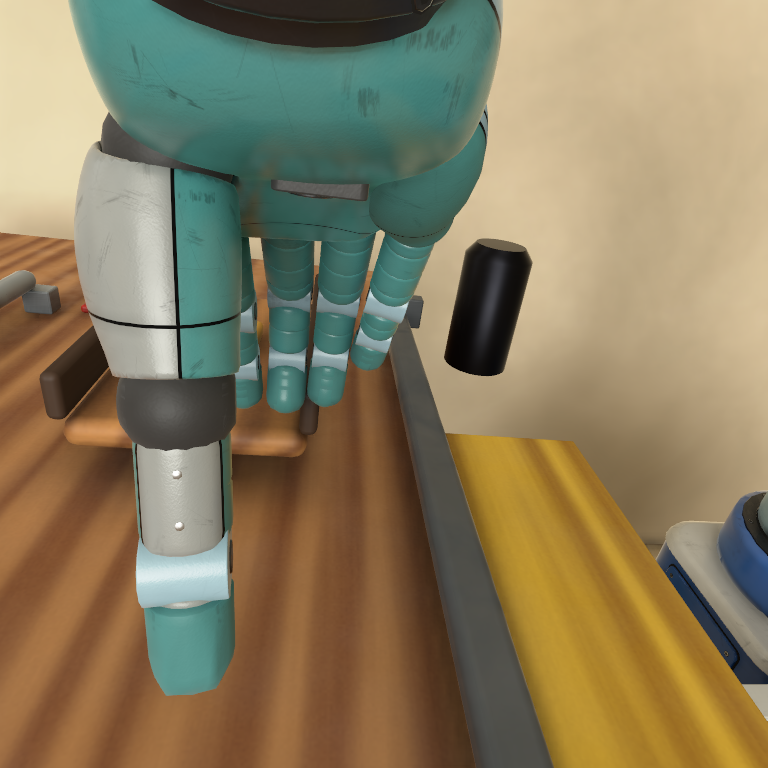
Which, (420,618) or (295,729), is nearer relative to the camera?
(295,729)

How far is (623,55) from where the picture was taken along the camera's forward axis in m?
0.90

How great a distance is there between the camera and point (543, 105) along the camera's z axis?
3.052 ft

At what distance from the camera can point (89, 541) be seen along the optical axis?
0.848 feet

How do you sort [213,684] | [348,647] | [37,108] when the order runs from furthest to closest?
[37,108], [348,647], [213,684]

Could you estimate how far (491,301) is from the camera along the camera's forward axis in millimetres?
450

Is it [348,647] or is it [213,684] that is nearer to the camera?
[213,684]

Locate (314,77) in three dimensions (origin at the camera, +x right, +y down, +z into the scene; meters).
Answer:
(-0.010, -0.042, 0.071)

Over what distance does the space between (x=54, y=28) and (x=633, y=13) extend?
3.102 ft

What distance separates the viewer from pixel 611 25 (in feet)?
2.89

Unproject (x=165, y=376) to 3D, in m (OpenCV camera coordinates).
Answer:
(-0.045, -0.002, 0.107)

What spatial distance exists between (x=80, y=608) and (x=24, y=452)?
0.13 metres

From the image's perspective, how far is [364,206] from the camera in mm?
138

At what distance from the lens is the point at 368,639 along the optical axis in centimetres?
23.1

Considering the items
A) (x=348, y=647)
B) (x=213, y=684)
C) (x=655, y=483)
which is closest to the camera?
(x=213, y=684)

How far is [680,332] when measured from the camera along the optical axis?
117.6cm

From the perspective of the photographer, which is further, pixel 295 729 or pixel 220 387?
pixel 295 729

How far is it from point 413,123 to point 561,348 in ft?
3.80

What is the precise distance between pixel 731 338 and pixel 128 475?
131.1 centimetres

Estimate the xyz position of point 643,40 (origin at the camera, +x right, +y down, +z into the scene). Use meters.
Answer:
(0.447, -0.592, 0.894)

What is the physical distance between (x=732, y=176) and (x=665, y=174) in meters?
0.14

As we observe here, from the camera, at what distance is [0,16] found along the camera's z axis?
0.81 m

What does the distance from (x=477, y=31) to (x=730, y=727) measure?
0.25 metres
